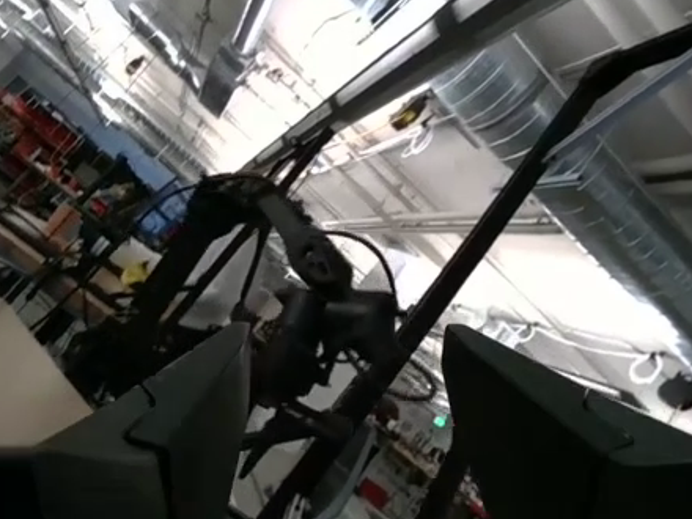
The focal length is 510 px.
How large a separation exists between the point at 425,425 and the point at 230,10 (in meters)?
3.797

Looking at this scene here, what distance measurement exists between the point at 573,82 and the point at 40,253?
7.609 ft

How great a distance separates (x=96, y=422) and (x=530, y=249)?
3837 mm

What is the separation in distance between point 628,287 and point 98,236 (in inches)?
105.52

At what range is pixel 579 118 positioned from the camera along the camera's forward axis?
0.887 m

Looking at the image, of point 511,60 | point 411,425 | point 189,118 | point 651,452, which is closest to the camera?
point 651,452

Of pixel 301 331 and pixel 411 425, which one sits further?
pixel 411 425

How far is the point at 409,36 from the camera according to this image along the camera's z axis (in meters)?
2.036

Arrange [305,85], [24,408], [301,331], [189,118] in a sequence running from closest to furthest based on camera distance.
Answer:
[24,408]
[301,331]
[305,85]
[189,118]

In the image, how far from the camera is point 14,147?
174.74 inches

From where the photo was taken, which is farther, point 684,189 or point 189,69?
point 189,69

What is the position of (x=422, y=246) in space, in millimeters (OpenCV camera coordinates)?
(692, -123, 4763)

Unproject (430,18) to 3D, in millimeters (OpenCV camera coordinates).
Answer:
(303, -880, 1877)

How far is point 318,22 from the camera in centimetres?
327.1

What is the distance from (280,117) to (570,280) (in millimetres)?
2644

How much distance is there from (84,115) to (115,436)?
546.4 cm

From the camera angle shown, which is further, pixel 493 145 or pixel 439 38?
pixel 493 145

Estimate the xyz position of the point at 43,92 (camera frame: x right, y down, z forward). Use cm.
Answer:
(-284.8, -157.6, 456.9)

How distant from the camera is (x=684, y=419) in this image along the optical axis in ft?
11.790

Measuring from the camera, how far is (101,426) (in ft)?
0.203

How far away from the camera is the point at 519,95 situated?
2.408 meters

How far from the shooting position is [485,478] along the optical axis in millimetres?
87

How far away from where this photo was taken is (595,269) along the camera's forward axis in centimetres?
334.9
